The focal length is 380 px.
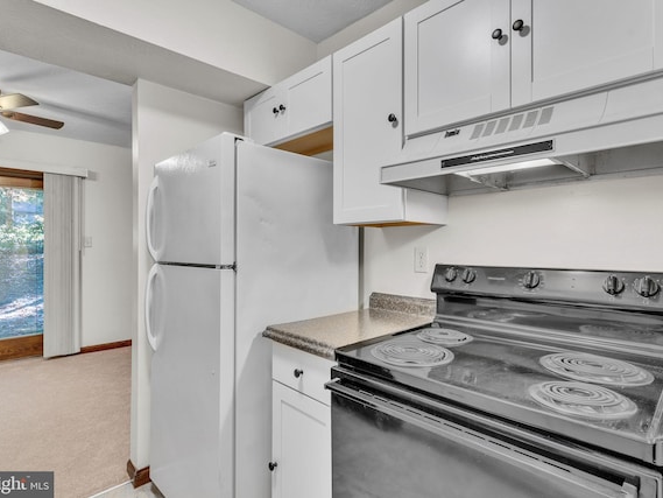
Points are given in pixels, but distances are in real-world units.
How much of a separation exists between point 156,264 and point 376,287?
119 cm

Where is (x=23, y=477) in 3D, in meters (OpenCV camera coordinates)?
(-1.74, 1.30, 2.20)

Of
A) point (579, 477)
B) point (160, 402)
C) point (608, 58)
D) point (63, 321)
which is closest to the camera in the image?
point (579, 477)

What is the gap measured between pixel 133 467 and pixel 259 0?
2.65 metres

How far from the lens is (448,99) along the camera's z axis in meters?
1.35

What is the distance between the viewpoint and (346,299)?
79.1 inches

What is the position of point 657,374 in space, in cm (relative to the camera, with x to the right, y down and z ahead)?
(86, 33, 96)

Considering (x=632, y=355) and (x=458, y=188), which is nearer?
(x=632, y=355)

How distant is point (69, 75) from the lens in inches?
113

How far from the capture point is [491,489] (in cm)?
81

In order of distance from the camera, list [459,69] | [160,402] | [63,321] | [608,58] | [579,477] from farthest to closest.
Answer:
1. [63,321]
2. [160,402]
3. [459,69]
4. [608,58]
5. [579,477]

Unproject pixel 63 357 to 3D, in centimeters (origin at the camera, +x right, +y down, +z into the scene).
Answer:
(-312, 126, 450)

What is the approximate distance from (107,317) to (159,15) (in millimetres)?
4180

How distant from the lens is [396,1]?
2007mm

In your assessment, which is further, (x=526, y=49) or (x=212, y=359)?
(x=212, y=359)

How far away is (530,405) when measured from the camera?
31.4 inches

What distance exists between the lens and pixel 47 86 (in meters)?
3.09

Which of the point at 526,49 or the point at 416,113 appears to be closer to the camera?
the point at 526,49

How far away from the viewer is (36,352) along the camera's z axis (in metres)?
4.60

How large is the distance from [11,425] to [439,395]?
11.2 feet

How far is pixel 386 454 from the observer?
1.02m

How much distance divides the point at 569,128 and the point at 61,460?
124 inches

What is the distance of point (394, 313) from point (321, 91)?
46.4 inches
